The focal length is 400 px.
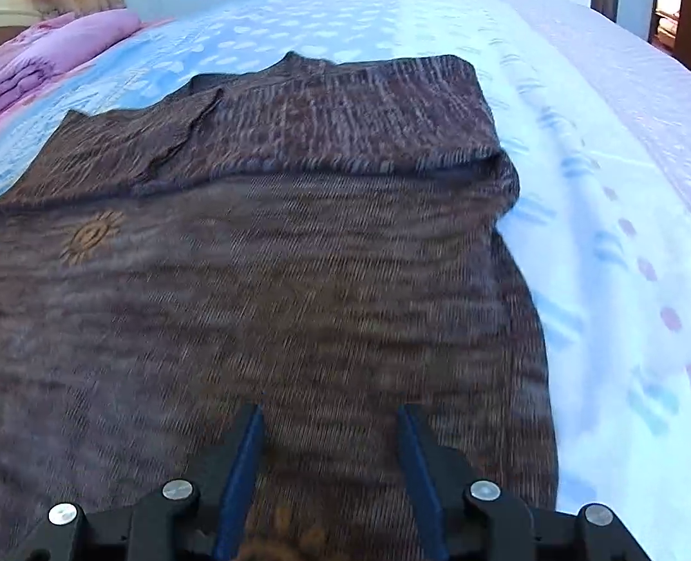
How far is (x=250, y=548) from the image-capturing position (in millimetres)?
100

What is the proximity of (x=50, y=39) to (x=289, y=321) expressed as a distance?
1279 millimetres

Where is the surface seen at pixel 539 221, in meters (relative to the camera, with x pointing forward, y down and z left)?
(0.180, -0.031, -0.097)

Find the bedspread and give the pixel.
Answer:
[678,256]

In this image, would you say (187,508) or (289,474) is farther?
(289,474)

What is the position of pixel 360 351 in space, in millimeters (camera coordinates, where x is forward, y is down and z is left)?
(141, 26, -5)

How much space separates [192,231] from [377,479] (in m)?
0.153

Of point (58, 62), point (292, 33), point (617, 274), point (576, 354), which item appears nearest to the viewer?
point (576, 354)

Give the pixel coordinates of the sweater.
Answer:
(227,288)

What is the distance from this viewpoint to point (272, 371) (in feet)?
0.458

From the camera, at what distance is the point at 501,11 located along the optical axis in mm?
575

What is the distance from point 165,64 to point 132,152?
345 mm

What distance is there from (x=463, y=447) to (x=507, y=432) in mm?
16

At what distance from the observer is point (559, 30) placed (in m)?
0.491

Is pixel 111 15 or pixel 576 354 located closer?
pixel 576 354

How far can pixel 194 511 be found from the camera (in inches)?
2.52

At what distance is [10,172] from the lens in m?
0.351

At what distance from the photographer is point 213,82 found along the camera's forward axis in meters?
0.374

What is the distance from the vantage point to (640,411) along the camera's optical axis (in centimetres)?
11.3
